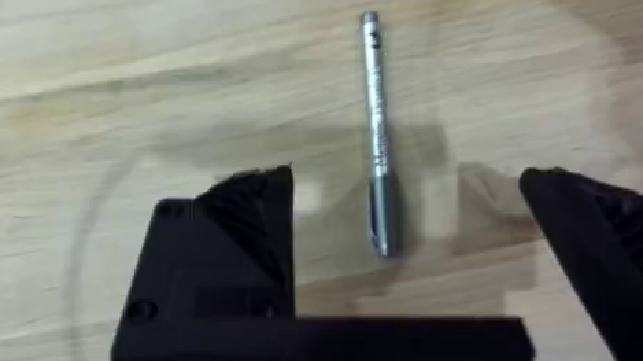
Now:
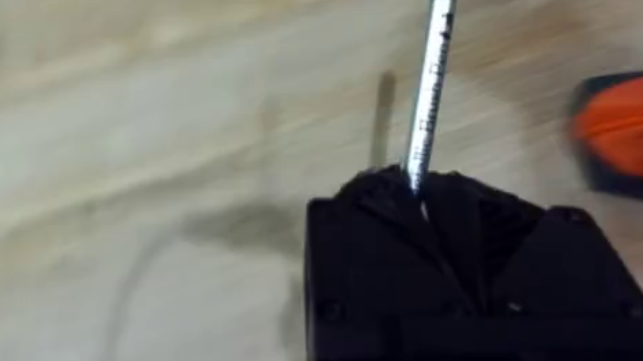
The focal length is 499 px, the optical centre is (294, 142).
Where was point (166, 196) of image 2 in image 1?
[202, 88]
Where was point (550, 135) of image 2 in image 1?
[642, 76]
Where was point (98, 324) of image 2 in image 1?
[115, 215]
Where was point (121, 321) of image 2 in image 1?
[141, 216]
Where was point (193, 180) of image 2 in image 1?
[235, 73]
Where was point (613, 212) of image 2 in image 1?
out of view
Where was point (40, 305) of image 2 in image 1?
[53, 187]
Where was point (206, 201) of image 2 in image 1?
[246, 98]
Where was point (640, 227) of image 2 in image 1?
out of view
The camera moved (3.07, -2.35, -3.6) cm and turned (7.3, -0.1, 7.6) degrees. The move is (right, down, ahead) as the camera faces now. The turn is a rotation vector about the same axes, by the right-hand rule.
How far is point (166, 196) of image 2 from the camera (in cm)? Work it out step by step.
Match in image 1: (202, 88)
Lens distortion: small
With the camera's turn undone = (202, 88) rotated by (-7.3, 0.1, -7.6) degrees = (201, 164)
Shift in x = 201 - 166 = 35 px
Pixels from centre = 201 - 294 = -93 px
Depth = (focal length × move right - pixels from centre × move ahead) / shift = (499 × 3.07 - (-93) × (-3.6)) / 35 = (1531.93 - 334.8) / 35 = 1197.13 / 35 = 34.2 cm
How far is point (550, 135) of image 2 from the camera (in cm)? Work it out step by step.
Match in image 1: (642, 76)
Lens distortion: small
With the camera's turn undone = (642, 76) rotated by (-7.3, 0.1, -7.6) degrees = (631, 95)
Shift in x = 631 - 550 = 81 px
Pixels from centre = 631 - 294 = 337 px
Depth = (focal length × move right - pixels from centre × move ahead) / shift = (499 × 3.07 - 337 × (-3.6)) / 81 = (1531.93 - (-1213.2)) / 81 = 2745.13 / 81 = 33.9 cm
